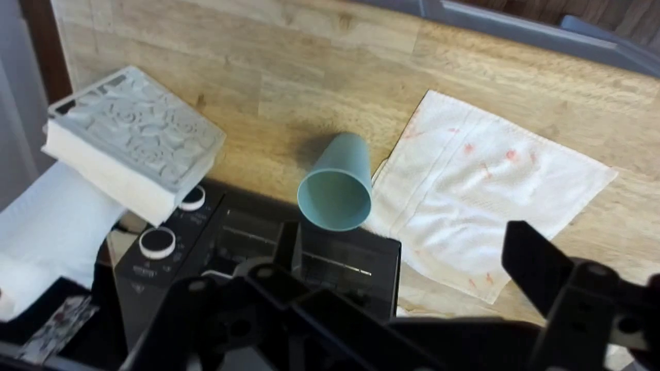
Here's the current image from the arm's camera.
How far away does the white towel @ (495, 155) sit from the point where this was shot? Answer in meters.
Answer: 0.512 m
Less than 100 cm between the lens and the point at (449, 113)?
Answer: Yes
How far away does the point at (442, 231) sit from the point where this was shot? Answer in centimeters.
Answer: 59.8 cm
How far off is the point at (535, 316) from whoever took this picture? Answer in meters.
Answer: 0.672 m
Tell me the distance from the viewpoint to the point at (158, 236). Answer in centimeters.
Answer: 50.5 cm
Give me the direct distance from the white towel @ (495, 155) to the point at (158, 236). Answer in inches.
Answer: 18.3 in
